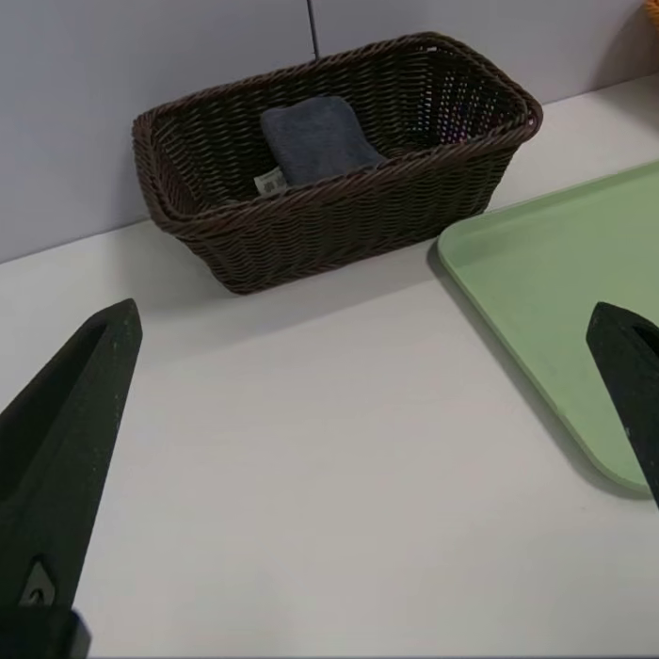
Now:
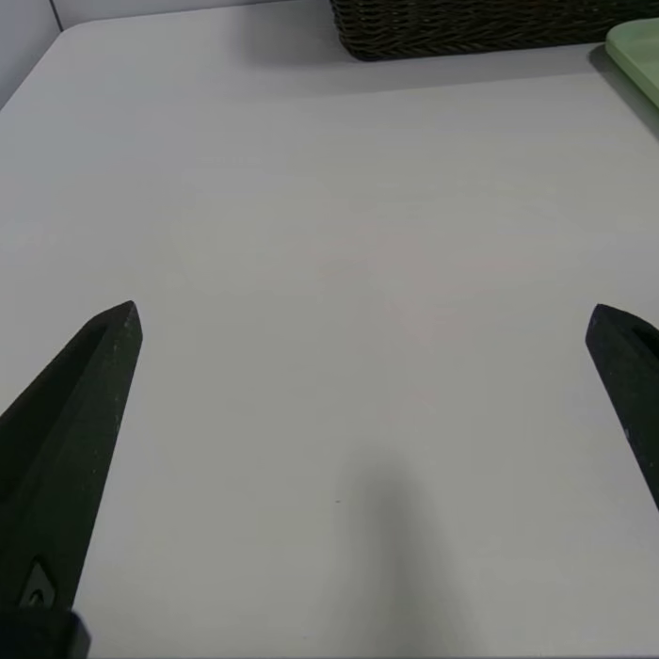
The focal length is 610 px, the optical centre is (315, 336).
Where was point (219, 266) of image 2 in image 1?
[170, 587]
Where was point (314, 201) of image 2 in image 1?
[233, 489]
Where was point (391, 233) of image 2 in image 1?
[303, 515]
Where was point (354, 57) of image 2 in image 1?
[230, 291]
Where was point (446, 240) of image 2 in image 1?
[349, 515]
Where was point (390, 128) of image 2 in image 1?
[278, 382]
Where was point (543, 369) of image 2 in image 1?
[446, 647]
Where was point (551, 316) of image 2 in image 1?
[443, 586]
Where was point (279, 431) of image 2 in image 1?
out of view
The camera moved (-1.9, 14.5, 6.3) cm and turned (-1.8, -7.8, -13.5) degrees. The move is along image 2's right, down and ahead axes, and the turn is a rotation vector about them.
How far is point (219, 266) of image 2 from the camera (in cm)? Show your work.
Same point in image 1: (170, 587)
Lens distortion: small
With the camera's turn undone = (170, 587) rotated by (1.8, 7.8, 13.5) degrees = (206, 529)
Disparity in y = 529 - 266 = 263 px
Pixels from centre = 529 - 336 = 193 px
Depth = (focal length * move down - pixels from centre * move ahead) / disparity = (610 * 14.5 - 193 * 6.3) / 263 = (8845 - 1215.9) / 263 = 7629.1 / 263 = 29.0 cm
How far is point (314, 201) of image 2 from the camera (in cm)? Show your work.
Same point in image 1: (233, 489)
Lens distortion: small
With the camera's turn undone = (233, 489) rotated by (1.8, 7.8, 13.5) degrees = (286, 454)
Disparity in y = 454 - 201 = 253 px
Pixels from centre = 454 - 336 = 118 px
Depth = (focal length * move down - pixels from centre * move ahead) / disparity = (610 * 14.5 - 118 * 6.3) / 253 = (8845 - 743.4) / 253 = 8101.6 / 253 = 32.0 cm
